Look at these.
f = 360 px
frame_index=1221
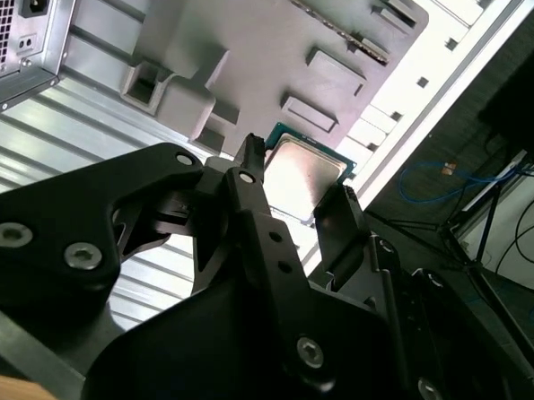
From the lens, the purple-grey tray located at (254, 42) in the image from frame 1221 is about 32.0 cm away.
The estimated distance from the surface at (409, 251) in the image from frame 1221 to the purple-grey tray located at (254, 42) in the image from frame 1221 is 140.7 cm.
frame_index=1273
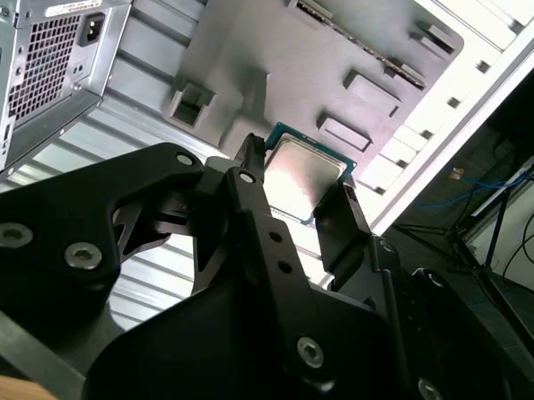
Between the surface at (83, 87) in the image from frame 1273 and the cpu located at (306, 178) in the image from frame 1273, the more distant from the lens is the surface at (83, 87) in the image from frame 1273.
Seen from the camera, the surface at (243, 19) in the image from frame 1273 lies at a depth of 31.1 cm.
